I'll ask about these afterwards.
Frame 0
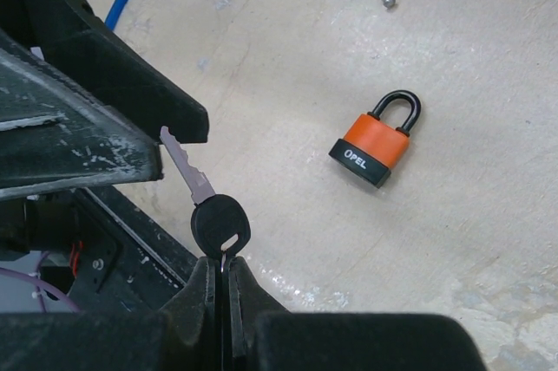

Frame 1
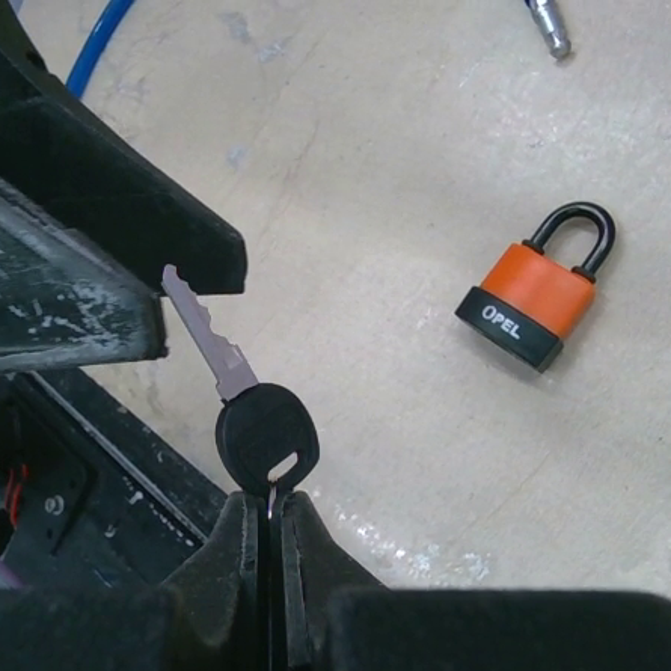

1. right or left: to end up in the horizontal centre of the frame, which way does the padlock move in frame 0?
left
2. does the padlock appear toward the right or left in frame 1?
right
